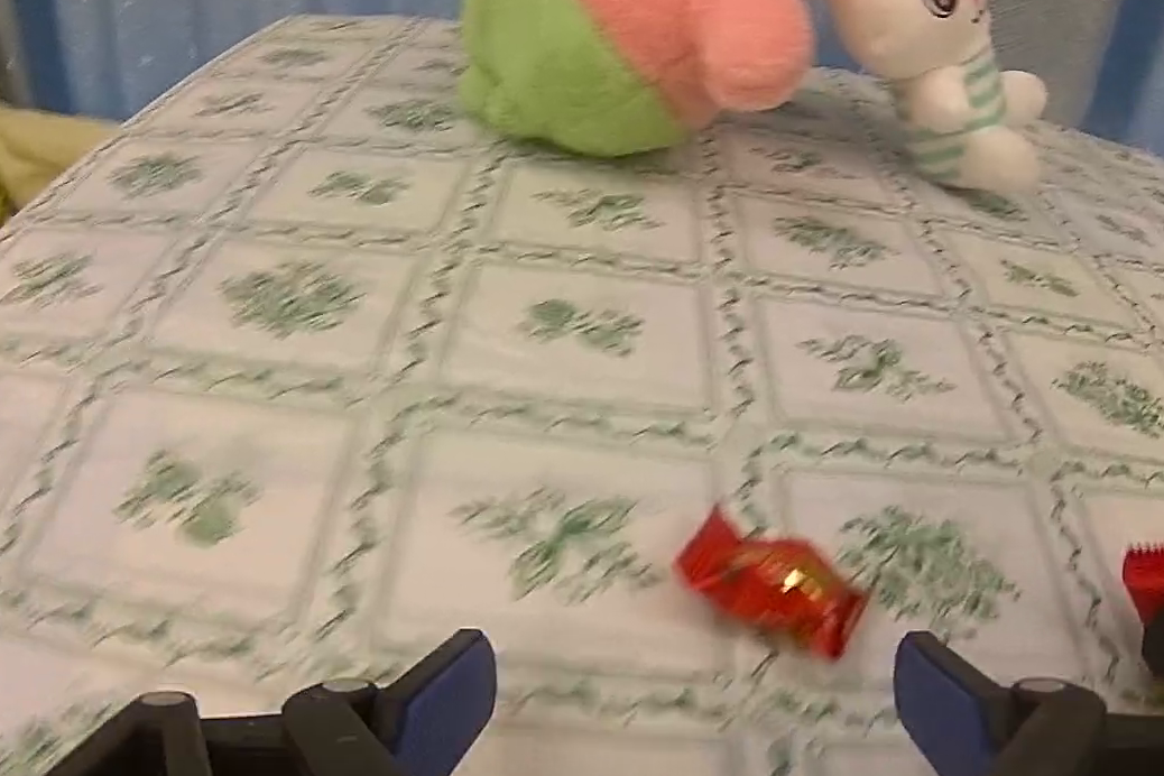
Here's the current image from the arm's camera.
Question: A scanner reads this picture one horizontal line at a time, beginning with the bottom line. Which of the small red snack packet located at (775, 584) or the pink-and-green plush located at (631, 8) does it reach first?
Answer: the small red snack packet

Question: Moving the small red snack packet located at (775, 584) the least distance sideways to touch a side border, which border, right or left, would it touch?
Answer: right

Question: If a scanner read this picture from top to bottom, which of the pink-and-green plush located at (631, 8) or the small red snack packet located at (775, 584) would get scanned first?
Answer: the pink-and-green plush

